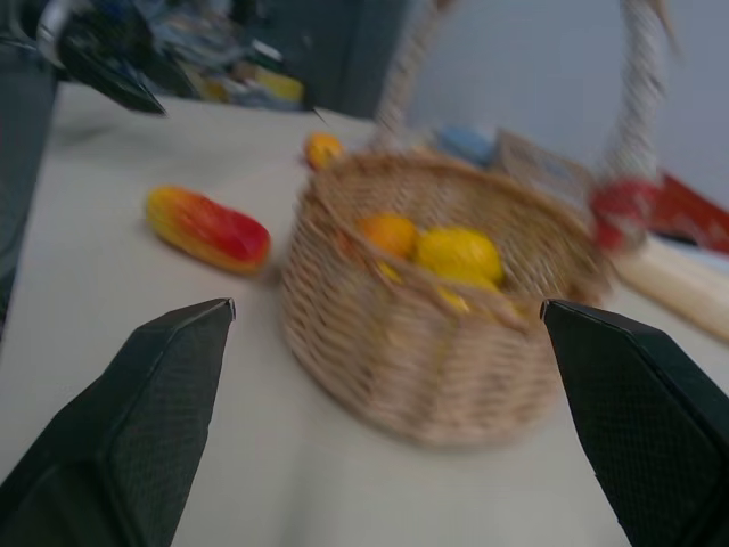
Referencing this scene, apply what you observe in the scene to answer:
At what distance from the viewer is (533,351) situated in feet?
0.746

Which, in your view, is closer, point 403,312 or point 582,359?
point 582,359

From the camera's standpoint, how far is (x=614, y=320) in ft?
0.261

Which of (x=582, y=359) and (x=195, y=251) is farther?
(x=195, y=251)

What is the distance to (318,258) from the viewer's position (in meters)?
0.259

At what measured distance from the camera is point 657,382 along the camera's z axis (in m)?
0.065

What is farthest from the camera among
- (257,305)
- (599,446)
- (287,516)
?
(257,305)

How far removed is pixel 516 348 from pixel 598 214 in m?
0.077

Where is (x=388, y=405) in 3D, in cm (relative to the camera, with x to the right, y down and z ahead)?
(1.6, 7.4, 25.1)

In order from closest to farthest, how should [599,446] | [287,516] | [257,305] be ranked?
[599,446]
[287,516]
[257,305]

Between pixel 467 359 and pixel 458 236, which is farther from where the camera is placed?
pixel 458 236

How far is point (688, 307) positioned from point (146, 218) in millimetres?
564

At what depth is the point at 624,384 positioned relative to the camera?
72 mm

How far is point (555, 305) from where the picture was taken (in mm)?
99

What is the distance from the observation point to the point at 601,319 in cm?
8.1

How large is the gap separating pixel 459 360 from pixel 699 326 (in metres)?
0.418

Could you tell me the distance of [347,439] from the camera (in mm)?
246

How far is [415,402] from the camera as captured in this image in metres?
0.243

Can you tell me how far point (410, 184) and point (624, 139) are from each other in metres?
0.189

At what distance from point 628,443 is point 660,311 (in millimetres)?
523

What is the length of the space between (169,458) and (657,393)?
0.239 feet

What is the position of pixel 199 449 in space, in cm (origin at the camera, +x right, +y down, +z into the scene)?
(-2.9, 3.2, 8.2)

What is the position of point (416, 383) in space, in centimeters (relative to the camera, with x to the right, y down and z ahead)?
(2.9, 5.9, 23.7)
